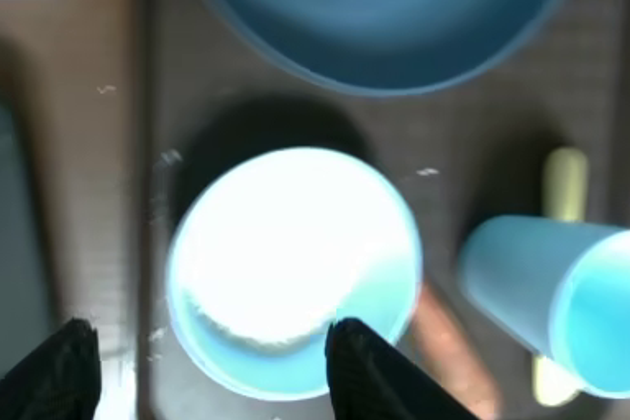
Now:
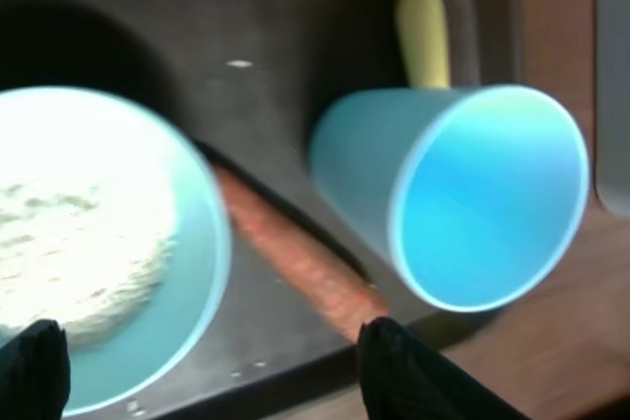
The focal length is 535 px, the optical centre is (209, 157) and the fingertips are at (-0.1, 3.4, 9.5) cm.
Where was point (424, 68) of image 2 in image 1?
[563, 209]
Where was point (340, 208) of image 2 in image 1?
[490, 297]
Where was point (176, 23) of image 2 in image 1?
[393, 132]
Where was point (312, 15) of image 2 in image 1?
[484, 150]
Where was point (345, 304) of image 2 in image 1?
[472, 378]
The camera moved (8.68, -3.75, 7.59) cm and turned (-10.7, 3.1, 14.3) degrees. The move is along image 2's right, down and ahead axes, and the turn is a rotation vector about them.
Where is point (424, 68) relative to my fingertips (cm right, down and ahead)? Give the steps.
Same point in image 1: (563, 209)
Lens distortion: small
With the camera's turn undone = (563, 209) rotated by (10.7, -3.1, -14.3) degrees = (517, 26)
Shift in x = 517 − 424 = 93 px
Pixels from centre = 517 − 209 = 308 px
Depth = (focal length × move right − pixels from centre × move ahead) ÷ shift = (535 × 8.68 − 308 × 7.59) ÷ 93 = (4643.8 − 2337.72) ÷ 93 = 2306.08 ÷ 93 = 24.8 cm
Right of the camera = (x − centre x) × depth ÷ focal length = (424 − 209) × 24.8 ÷ 535 = 10.0 cm
Down from the camera = (y − centre y) × depth ÷ focal length = (68 − 157) × 24.8 ÷ 535 = -4.1 cm
Offset = (right, down, depth) − fingertips = (10.0, -4.1, 24.8) − (-0.1, 3.4, 9.5) = (10.1, -7.5, 15.3) cm
If I closed now, would that point be between the fingertips? no
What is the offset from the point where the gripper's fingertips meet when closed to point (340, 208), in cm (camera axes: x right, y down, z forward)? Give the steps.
Same point in image 1: (490, 297)
Lens distortion: small
With the camera's turn undone = (490, 297) rotated by (10.7, -3.1, -14.3) degrees = (462, 127)
Shift in x = 462 − 340 = 122 px
Pixels from centre = 462 − 209 = 253 px
Depth = (focal length × move right − pixels from centre × move ahead) ÷ shift = (535 × 8.68 − 253 × 7.59) ÷ 122 = (4643.8 − 1920.27) ÷ 122 = 2723.53 ÷ 122 = 22.3 cm
Right of the camera = (x − centre x) × depth ÷ focal length = (340 − 209) × 22.3 ÷ 535 = 5.5 cm
Down from the camera = (y − centre y) × depth ÷ focal length = (208 − 157) × 22.3 ÷ 535 = 2.1 cm
Offset = (right, down, depth) − fingertips = (5.5, 2.1, 22.3) − (-0.1, 3.4, 9.5) = (5.6, -1.3, 12.8) cm
If I closed now, would that point be between the fingertips? no
